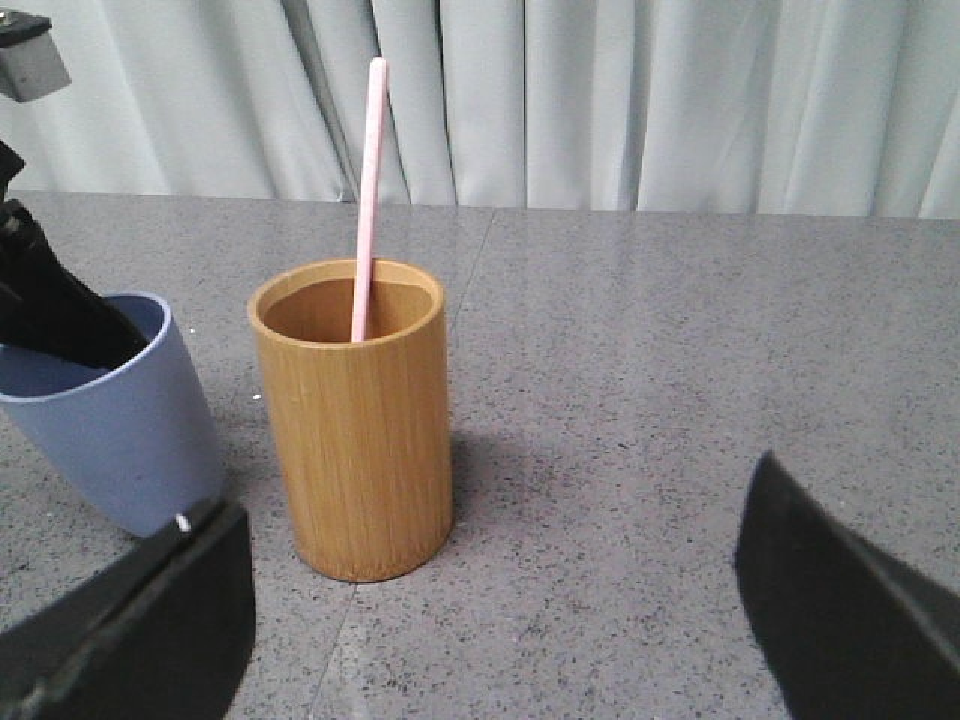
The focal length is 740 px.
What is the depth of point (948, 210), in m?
0.676
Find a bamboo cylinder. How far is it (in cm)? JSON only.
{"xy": [357, 408], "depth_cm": 29.1}
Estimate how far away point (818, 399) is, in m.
0.455
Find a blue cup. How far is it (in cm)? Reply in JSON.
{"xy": [128, 434], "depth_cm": 33.0}
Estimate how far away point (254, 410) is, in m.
0.464
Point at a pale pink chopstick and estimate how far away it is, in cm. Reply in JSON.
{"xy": [378, 68], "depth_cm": 33.1}
